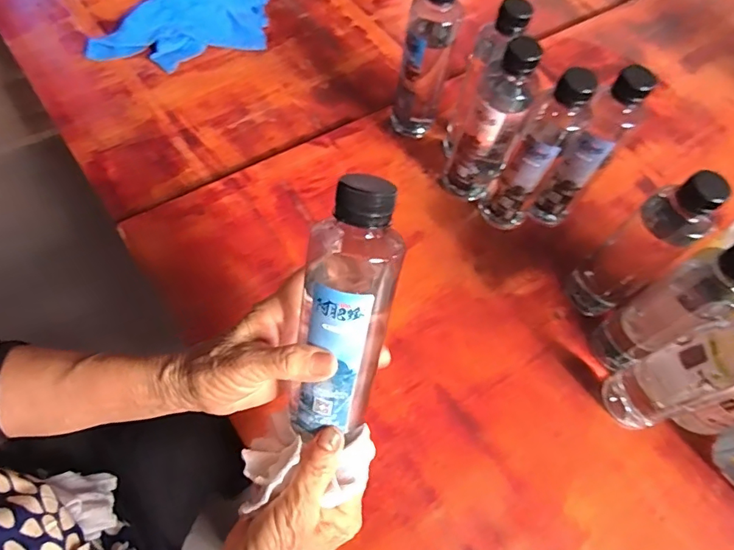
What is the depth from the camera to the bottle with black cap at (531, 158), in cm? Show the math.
Edge pixels: (587, 68), (491, 225)
True span parallel to the image plane ≈ 18.4 cm
Span in pixels = √((587 − 491)² + (225 − 68)²) = 184 px
Focal length ≈ 490 px
Distance from the camera = focal length × true span ÷ span in pixels = 490 × 18.4 ÷ 184 = 49.0 cm
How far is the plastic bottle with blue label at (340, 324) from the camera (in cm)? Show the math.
Edge pixels: (350, 174), (306, 440)
True span parallel to the image plane ≈ 16.0 cm
Span in pixels = √((350 − 306)² + (440 − 174)²) = 270 px
Distance from the camera = focal length × true span ÷ span in pixels = 490 × 16.0 ÷ 270 = 29.0 cm
